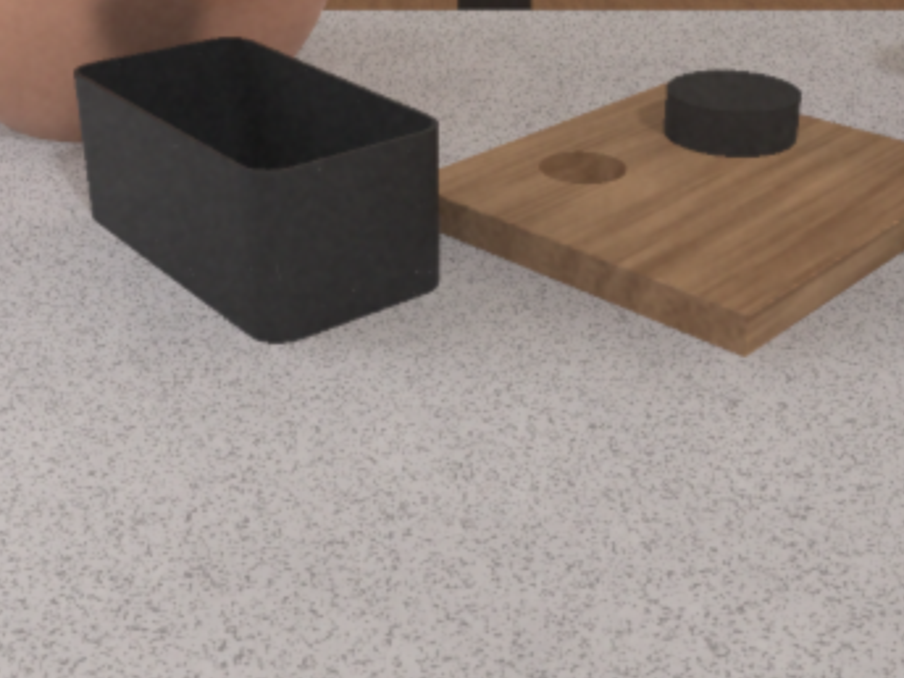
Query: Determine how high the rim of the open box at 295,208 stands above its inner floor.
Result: 4.6 cm
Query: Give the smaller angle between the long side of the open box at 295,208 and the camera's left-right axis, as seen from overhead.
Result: 51 degrees
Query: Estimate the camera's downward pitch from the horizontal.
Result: 30 degrees
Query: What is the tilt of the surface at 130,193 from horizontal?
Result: 90 degrees
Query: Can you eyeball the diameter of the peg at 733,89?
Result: 4.5 cm
